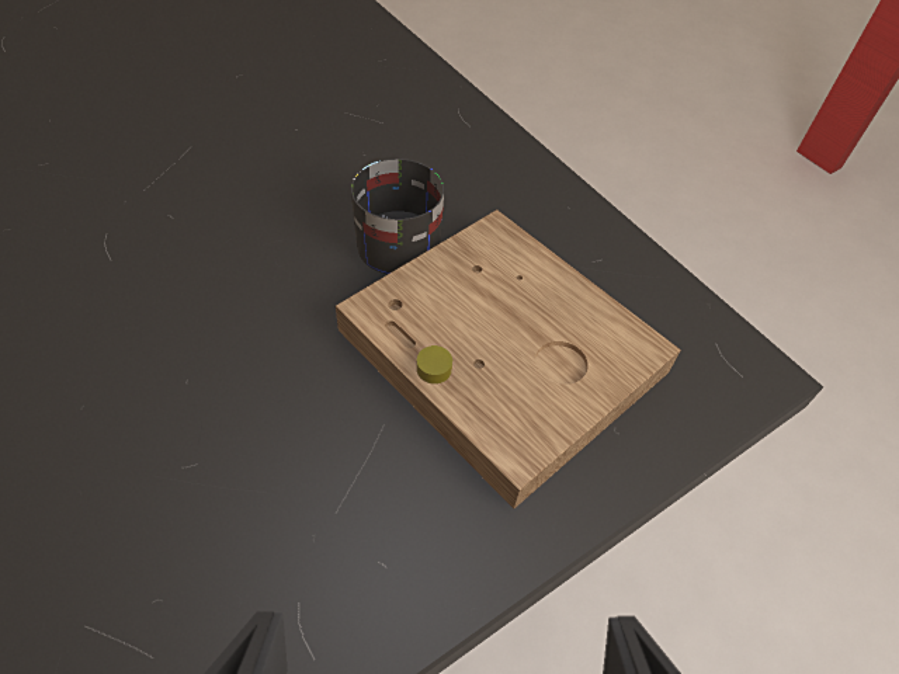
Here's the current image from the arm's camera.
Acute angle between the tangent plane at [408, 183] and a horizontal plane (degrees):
89°
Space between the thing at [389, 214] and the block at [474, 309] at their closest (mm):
5 mm
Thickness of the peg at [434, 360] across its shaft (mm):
21 mm
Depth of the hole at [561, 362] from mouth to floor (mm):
5 mm
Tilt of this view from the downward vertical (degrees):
37°
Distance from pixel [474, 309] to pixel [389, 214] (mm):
123 mm
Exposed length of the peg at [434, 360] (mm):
9 mm
